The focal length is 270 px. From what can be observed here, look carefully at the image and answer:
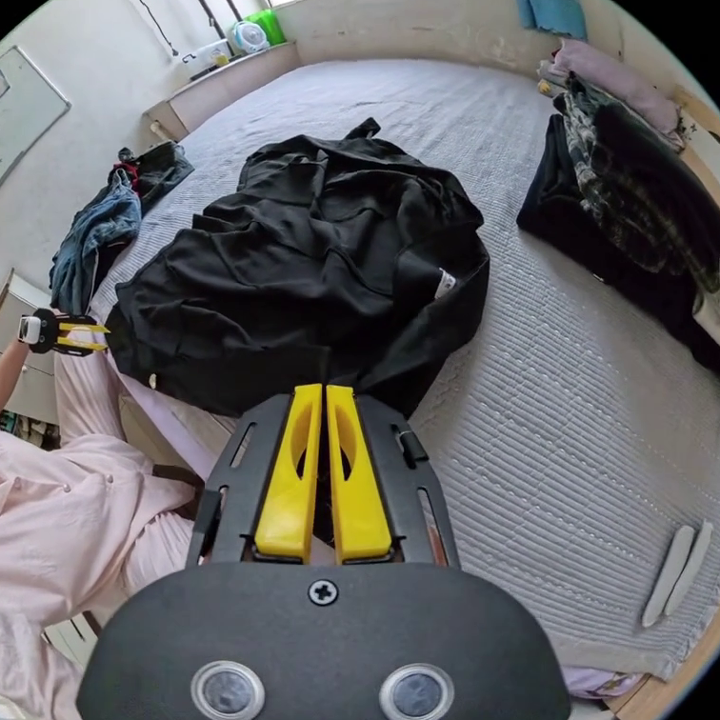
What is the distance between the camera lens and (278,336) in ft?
1.120

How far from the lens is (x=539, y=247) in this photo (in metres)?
0.349

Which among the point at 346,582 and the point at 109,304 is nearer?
the point at 346,582

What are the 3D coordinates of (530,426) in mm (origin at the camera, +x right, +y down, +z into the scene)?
(190, 68, 260)

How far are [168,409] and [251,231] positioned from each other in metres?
0.332

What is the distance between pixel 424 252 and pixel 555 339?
198mm

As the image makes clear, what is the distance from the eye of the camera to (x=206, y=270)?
40.6 cm

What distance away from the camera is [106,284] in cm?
51.8

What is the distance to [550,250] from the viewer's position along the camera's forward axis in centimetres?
34.4

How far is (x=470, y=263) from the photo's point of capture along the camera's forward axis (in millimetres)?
320

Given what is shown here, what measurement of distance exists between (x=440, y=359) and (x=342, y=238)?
229 millimetres

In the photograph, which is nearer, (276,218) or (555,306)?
(555,306)

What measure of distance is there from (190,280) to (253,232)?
14.0 centimetres

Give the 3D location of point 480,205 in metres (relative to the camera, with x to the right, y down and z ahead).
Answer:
(0.209, -0.263, 0.396)

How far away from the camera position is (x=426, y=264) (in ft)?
1.008

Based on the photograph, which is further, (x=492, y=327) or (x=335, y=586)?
(x=492, y=327)

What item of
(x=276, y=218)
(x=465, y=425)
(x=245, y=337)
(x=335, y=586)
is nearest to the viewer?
(x=335, y=586)

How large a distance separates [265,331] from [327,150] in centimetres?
44.3

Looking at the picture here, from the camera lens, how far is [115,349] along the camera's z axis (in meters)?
0.416

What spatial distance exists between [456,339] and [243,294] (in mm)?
300

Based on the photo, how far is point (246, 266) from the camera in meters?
0.400

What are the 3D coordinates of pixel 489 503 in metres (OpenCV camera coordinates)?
(0.138, 0.144, 0.237)

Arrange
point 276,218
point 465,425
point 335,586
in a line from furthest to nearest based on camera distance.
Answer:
point 276,218 → point 465,425 → point 335,586
